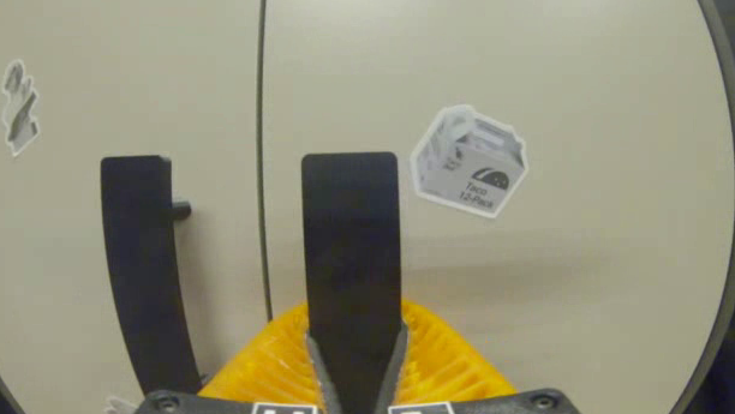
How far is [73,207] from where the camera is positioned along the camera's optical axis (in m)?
0.150

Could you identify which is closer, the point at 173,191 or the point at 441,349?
the point at 441,349

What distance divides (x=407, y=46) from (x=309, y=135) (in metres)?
0.060

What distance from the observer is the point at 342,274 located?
12.0 centimetres

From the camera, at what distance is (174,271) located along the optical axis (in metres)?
0.126

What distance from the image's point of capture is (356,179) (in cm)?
11.7

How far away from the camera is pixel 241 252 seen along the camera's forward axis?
15.4 cm

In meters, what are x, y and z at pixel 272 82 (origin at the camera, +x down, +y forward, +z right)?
(-0.058, 0.148, -0.040)

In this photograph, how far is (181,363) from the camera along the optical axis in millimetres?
129

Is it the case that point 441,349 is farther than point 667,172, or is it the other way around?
point 667,172

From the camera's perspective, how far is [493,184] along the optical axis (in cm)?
15.2

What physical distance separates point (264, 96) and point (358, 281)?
0.303ft

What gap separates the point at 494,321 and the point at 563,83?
12.4 cm

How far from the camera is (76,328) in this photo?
0.157 meters

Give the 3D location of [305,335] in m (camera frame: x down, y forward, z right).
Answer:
(0.050, 0.123, -0.020)

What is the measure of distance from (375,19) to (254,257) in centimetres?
12.6

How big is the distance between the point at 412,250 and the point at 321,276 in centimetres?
4.8

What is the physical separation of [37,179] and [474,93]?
0.224 meters

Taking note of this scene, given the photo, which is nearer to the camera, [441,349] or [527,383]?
[441,349]

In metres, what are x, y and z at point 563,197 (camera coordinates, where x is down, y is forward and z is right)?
(-0.002, 0.153, 0.086)

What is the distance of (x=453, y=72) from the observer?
149 mm
